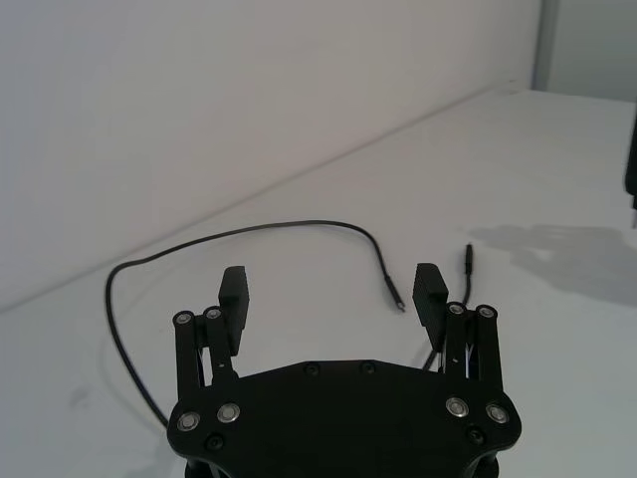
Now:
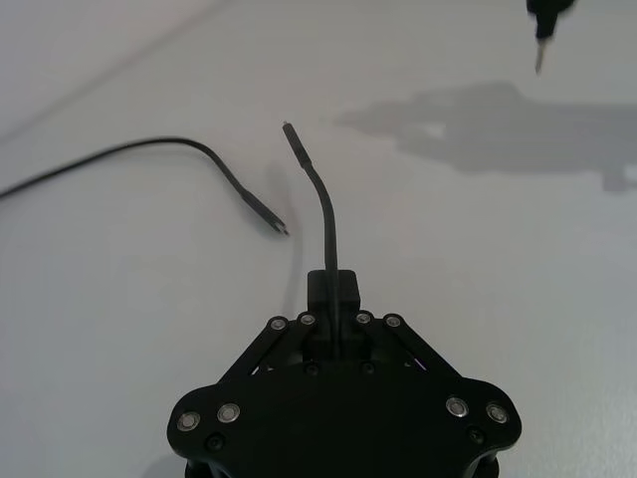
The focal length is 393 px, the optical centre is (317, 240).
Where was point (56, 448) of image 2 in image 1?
hidden
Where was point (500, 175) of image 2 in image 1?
[588, 298]
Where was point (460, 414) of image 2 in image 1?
on the gripper
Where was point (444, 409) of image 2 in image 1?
on the gripper
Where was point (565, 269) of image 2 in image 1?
[617, 373]
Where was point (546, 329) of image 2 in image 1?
[587, 406]
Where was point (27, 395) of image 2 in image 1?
[261, 355]
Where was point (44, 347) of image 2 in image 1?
[270, 332]
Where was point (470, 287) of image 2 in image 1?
[538, 366]
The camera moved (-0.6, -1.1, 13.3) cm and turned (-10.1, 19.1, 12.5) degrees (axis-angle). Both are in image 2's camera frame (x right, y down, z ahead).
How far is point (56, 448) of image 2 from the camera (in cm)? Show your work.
Match in image 1: hidden, so can't triangulate
Estimated depth ≈ 15.9 cm
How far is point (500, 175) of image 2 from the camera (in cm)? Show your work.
Match in image 1: (588, 298)
Lens distortion: small
Corrected for the turn = (588, 298) rotated by (10.1, -19.1, -12.5) degrees = (425, 187)
Shift in x = 425 - 500 = -75 px
Pixels from centre = 425 - 317 = 108 px
Depth = (focal length × move right - pixels from centre × move ahead) / shift = (393 × (-0.6) - 108 × 13.3) / (-75) = (-235.8 - 1436.4) / (-75) = -1672.2 / (-75) = 22.3 cm
